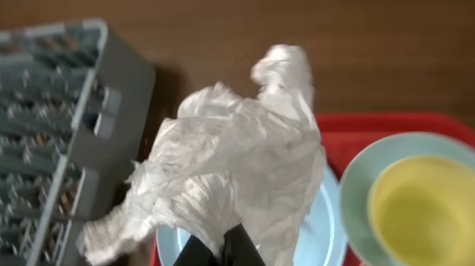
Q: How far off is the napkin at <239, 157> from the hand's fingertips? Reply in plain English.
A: From the end effector fingertips to the napkin at <239, 157> it is 0.029 m.
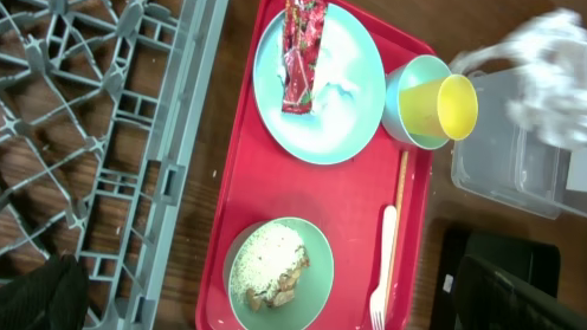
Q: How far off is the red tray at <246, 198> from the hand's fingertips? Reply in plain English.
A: From the end effector fingertips to the red tray it is 0.319 m.
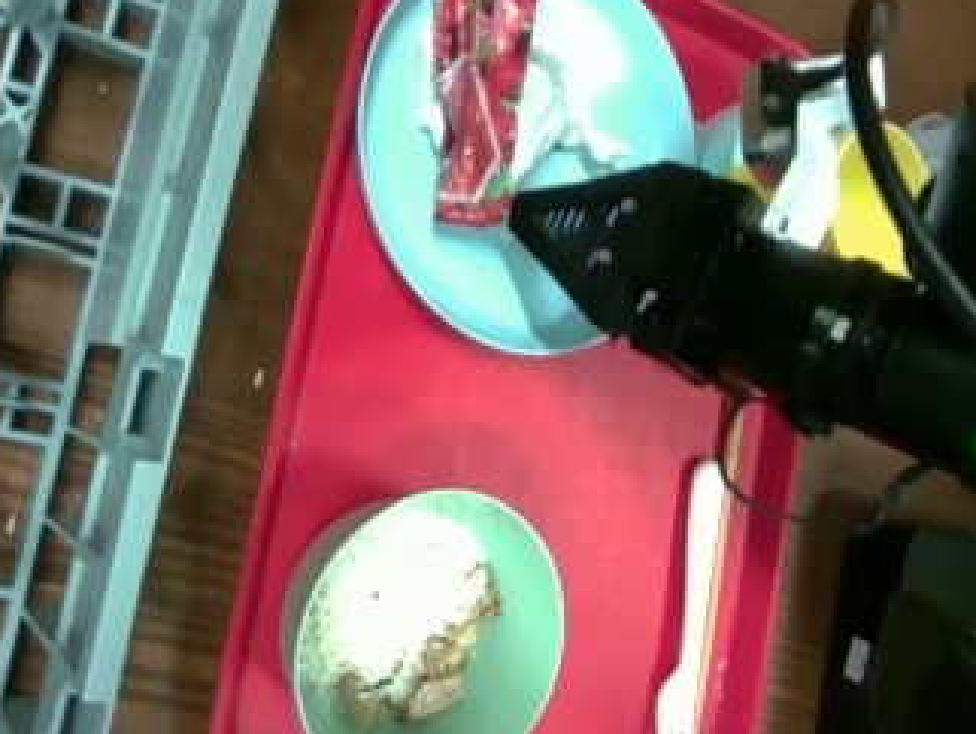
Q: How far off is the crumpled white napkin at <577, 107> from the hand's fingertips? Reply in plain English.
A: From the end effector fingertips to the crumpled white napkin at <577, 107> it is 0.402 m.
